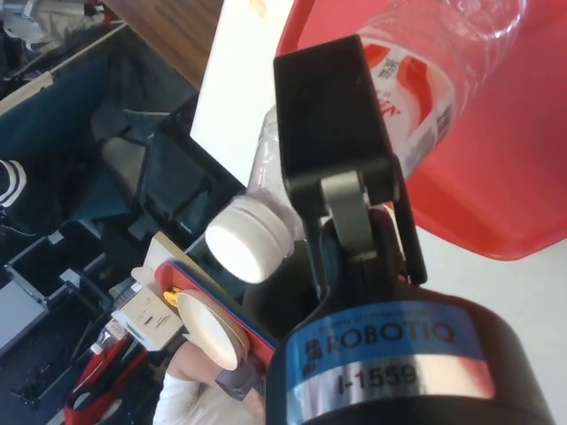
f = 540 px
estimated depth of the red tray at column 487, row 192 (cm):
42
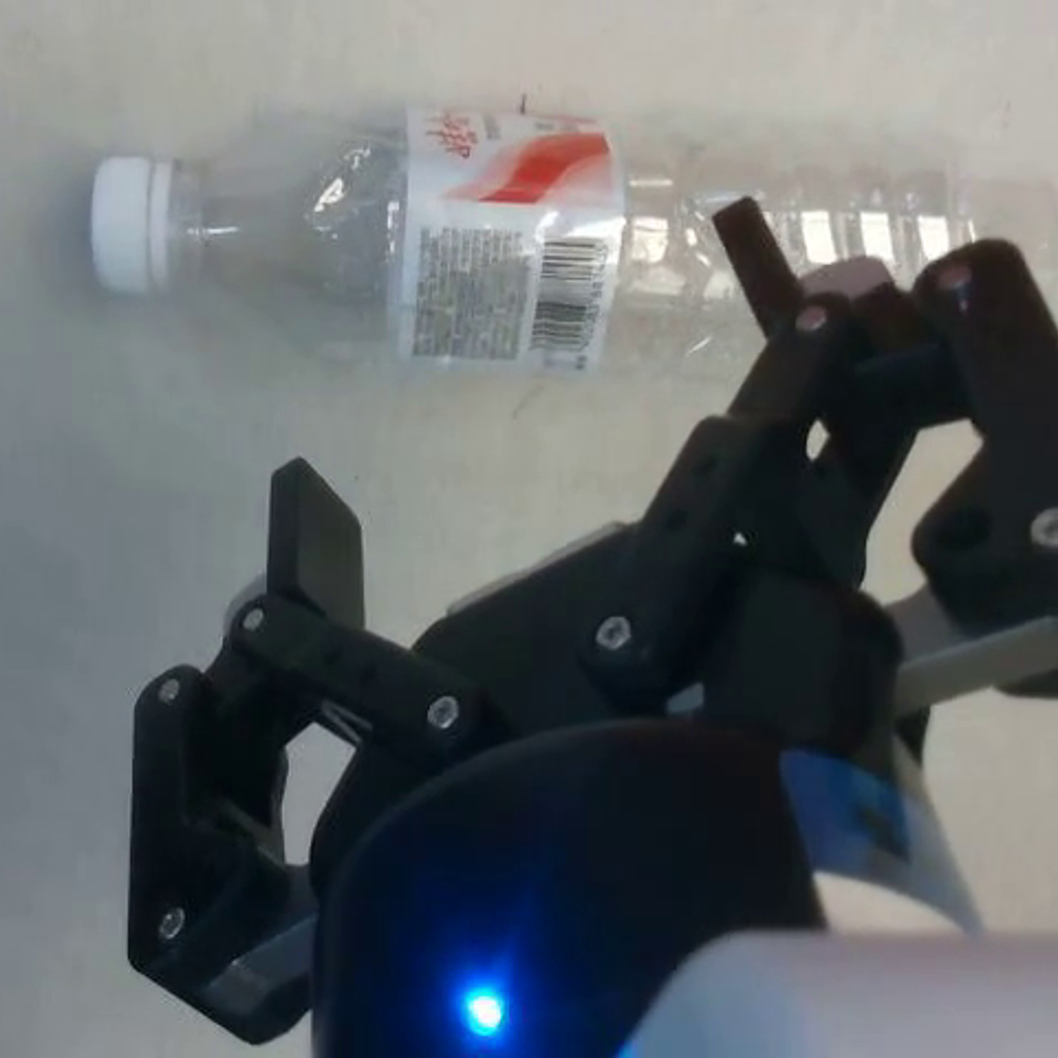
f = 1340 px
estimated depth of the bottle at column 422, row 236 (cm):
30
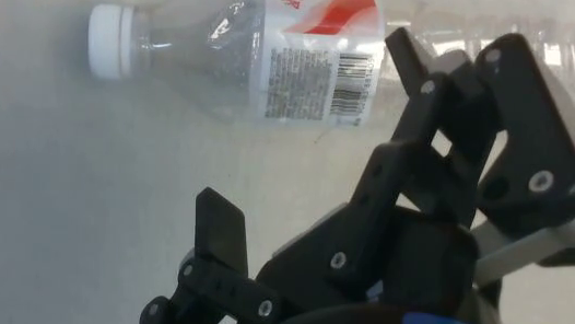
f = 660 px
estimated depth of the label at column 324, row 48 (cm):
27
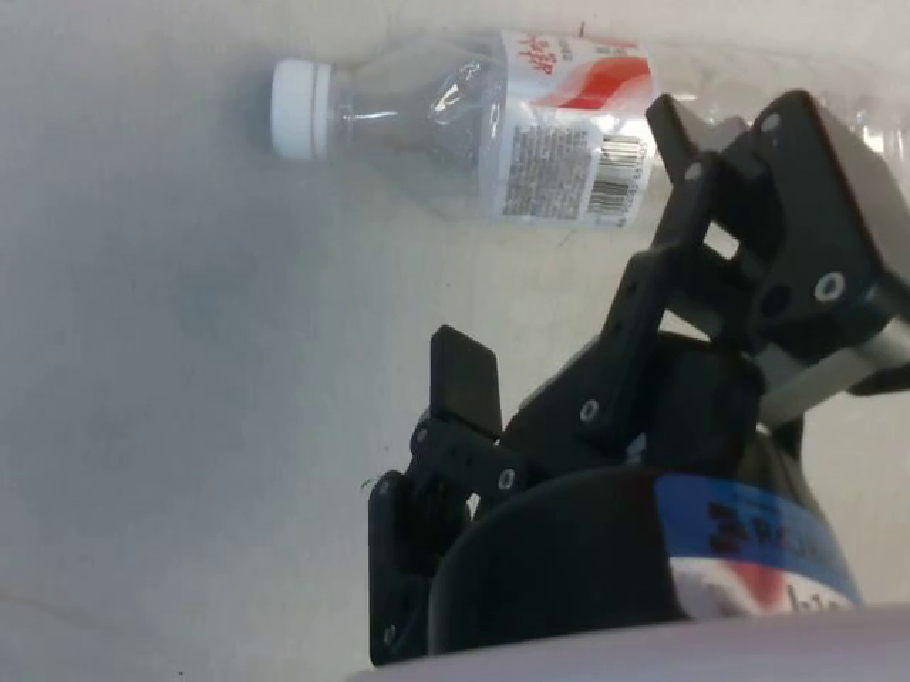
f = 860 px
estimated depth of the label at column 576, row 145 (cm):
27
